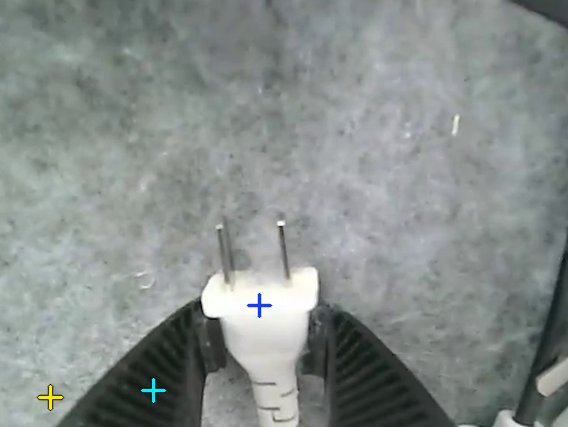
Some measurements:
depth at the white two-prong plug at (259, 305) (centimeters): 10.6
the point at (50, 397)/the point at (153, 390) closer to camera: point at (153, 390)
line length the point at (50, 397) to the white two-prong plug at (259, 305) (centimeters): 5.9
